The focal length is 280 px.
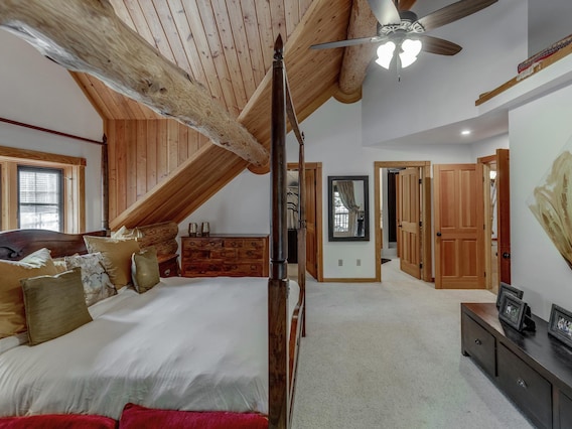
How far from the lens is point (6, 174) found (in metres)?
2.59

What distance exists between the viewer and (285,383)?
1.21m

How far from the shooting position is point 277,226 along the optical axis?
3.88 ft

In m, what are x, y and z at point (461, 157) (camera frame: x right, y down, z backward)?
(2.93, -0.95, -4.59)

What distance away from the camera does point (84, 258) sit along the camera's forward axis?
239 cm

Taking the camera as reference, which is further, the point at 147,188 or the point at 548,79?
the point at 147,188

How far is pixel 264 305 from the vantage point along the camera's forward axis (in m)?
2.19

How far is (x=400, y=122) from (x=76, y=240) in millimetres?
4171

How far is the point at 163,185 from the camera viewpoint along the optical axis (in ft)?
11.4

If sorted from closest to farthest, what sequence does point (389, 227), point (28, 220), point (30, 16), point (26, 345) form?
point (30, 16)
point (26, 345)
point (28, 220)
point (389, 227)

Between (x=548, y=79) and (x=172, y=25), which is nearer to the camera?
(x=548, y=79)

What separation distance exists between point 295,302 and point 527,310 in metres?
1.76

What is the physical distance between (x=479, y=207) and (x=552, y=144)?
251 cm

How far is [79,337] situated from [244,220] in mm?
3389

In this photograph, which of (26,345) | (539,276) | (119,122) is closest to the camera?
(26,345)

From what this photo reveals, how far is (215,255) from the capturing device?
14.8ft

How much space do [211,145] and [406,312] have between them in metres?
3.13

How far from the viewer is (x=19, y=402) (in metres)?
1.41

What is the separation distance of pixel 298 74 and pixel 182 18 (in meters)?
1.28

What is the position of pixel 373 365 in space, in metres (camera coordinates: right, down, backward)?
(0.76, 1.31, -2.44)

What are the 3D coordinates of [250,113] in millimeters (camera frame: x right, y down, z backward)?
(-375, -1089, -3078)

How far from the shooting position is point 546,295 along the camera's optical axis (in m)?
2.16

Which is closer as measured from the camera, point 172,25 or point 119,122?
point 172,25
